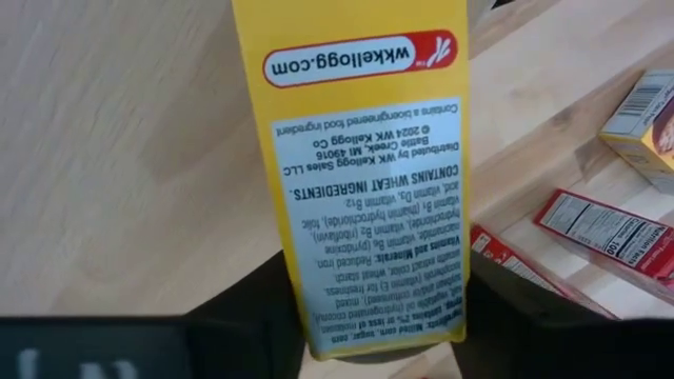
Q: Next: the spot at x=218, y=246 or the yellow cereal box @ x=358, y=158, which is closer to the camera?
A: the yellow cereal box @ x=358, y=158
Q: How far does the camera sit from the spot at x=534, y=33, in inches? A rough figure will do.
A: 11 in
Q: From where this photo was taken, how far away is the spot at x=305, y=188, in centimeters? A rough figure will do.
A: 7 cm
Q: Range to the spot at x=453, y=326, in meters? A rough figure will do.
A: 0.08 m
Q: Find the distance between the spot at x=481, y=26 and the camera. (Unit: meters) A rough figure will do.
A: 0.28 m
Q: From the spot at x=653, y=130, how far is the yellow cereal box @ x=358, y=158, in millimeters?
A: 345 mm
